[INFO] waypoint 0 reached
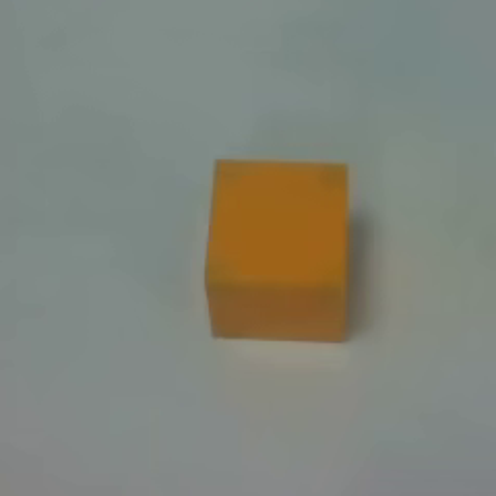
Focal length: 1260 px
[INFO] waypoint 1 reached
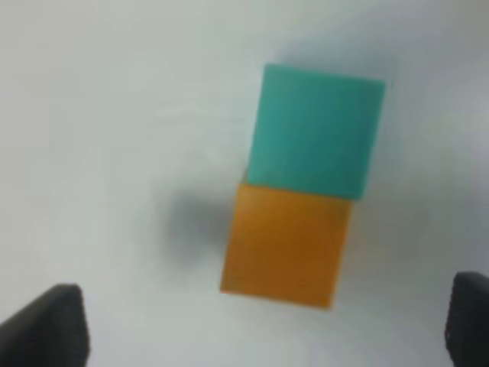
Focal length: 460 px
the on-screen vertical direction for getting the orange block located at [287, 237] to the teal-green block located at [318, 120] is up
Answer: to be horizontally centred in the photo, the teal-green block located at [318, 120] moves left.
